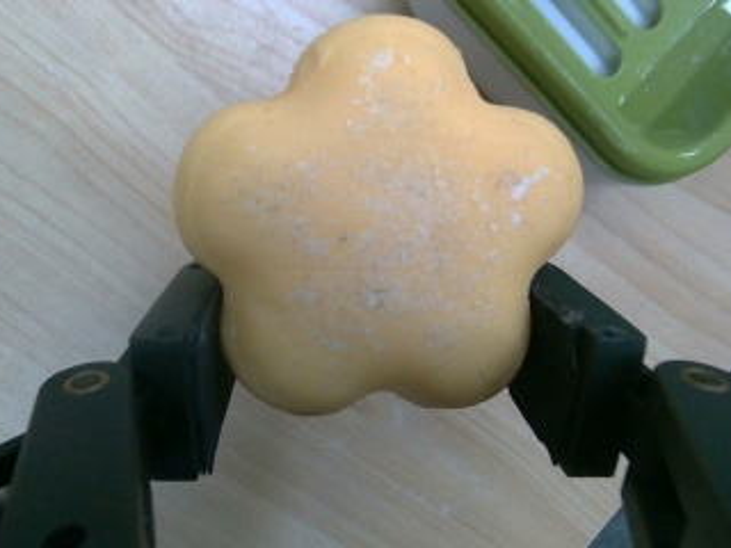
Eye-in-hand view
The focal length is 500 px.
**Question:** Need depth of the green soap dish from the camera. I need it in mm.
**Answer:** 143mm

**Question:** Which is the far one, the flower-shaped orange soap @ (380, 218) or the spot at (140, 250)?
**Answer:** The spot at (140, 250)

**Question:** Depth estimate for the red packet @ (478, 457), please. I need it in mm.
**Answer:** I can't find the red packet in this picture.

